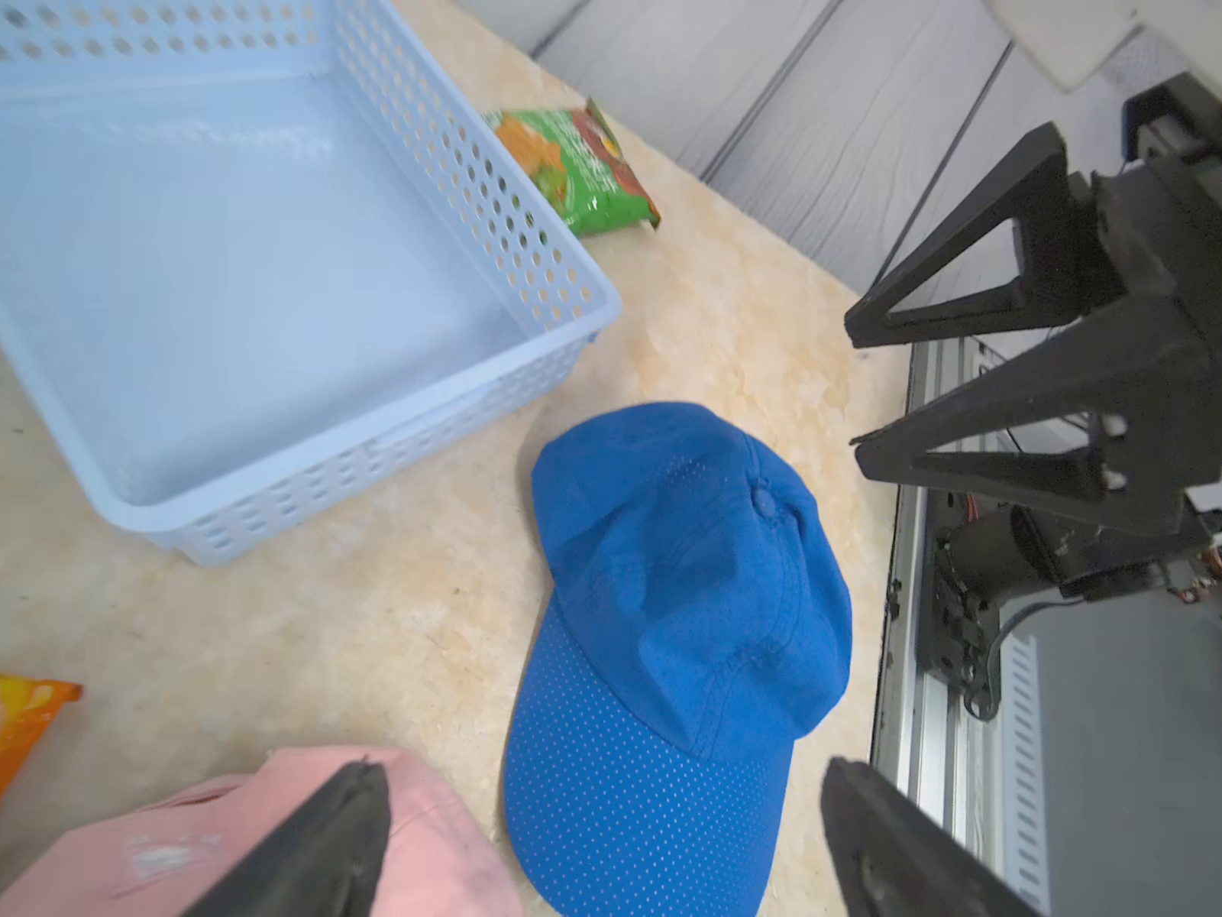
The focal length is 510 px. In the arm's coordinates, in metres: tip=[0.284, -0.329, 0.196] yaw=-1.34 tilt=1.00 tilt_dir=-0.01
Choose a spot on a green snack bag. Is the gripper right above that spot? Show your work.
Green snack bag: pixel (560, 144)
Where the gripper would land: (464, 776)
Error right in the picture ≈ 0.022 m
Error up in the picture ≈ 0.400 m
Picture right, in the arm's axes = (cos(yaw), sin(yaw)) = (cos(-1.34), sin(-1.34)) = (0.229, -0.973)
Picture up, in the arm's axes = (-sin(yaw), cos(yaw)) = (0.973, 0.229)
Move = error right × picture right + error up × picture up = 0.022 × (0.229, -0.973) + 0.400 × (0.973, 0.229) = (0.394, 0.070) m
Target = tip + move = (0.284, -0.329) + (0.394, 0.070) = (0.678, -0.259) m
Distance to move = √(0.394² + 0.070²) = 0.400 m
Lined up (within 0.02 m)? 0.400 ≥ 0.02, so no
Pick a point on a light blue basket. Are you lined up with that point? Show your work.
Light blue basket: pixel (275, 275)
Where the gripper would land: (464, 776)
Error right in the picture ≈ -0.140 m
Error up in the picture ≈ 0.248 m
Picture right, in the arm's axes = (cos(yaw), sin(yaw)) = (cos(-1.34), sin(-1.34)) = (0.229, -0.973)
Picture up, in the arm's axes = (-sin(yaw), cos(yaw)) = (0.973, 0.229)
Move = error right × picture right + error up × picture up = -0.140 × (0.229, -0.973) + 0.248 × (0.973, 0.229) = (0.209, 0.193) m
Target = tip + move = (0.284, -0.329) + (0.209, 0.193) = (0.493, -0.136) m
Distance to move = √(0.209² + 0.193²) = 0.284 m
Lined up (within 0.02 m)? 0.284 ≥ 0.02, so no
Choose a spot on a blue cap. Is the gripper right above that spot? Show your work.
Blue cap: pixel (692, 651)
Where the gripper would land: (464, 776)
Error right in the picture ≈ 0.092 m
Error up in the picture ≈ 0.048 m
Picture right, in the arm's axes = (cos(yaw), sin(yaw)) = (cos(-1.34), sin(-1.34)) = (0.229, -0.973)
Picture up, in the arm's axes = (-sin(yaw), cos(yaw)) = (0.973, 0.229)
Move = error right × picture right + error up × picture up = 0.092 × (0.229, -0.973) + 0.048 × (0.973, 0.229) = (0.068, -0.079) m
Target = tip + move = (0.284, -0.329) + (0.068, -0.079) = (0.352, -0.408) m
Distance to move = √(0.068² + (-0.079)²) = 0.104 m
Lined up (within 0.02 m)? 0.104 ≥ 0.02, so no
